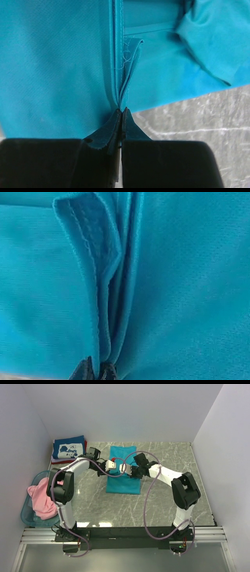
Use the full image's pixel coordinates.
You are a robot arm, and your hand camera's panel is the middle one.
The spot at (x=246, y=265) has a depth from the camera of 17.6 cm.
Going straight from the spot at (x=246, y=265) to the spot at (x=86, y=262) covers 7.3 cm.
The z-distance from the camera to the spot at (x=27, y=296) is 19.4 cm.
